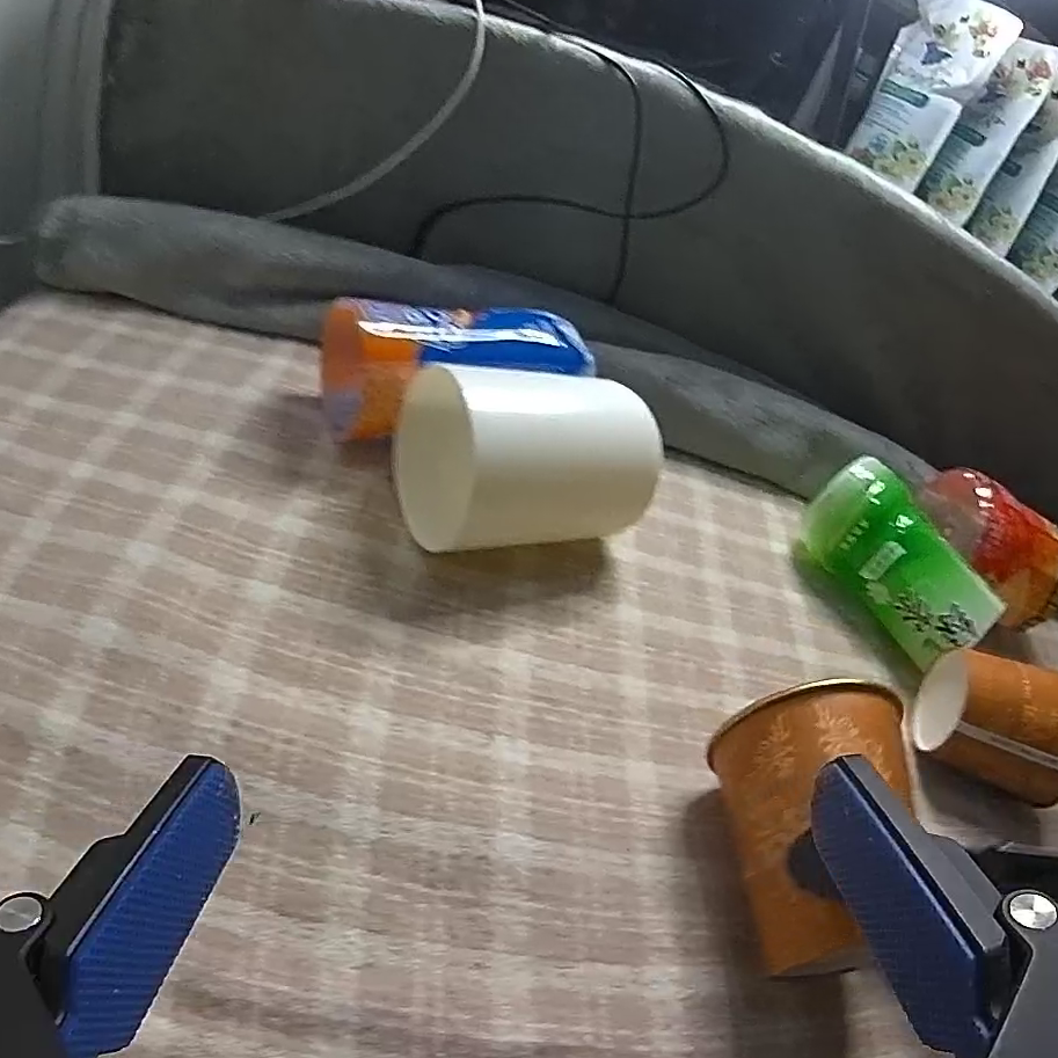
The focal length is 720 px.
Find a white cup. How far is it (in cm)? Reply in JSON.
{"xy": [497, 454], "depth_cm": 25.1}
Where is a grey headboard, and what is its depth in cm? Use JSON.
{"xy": [247, 99], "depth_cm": 32.7}
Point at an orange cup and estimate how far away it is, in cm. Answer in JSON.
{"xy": [1019, 727], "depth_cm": 26.3}
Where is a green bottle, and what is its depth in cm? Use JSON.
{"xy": [865, 533], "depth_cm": 34.3}
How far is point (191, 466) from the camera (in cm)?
27.9
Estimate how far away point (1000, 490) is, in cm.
35.8
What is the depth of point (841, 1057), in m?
0.180
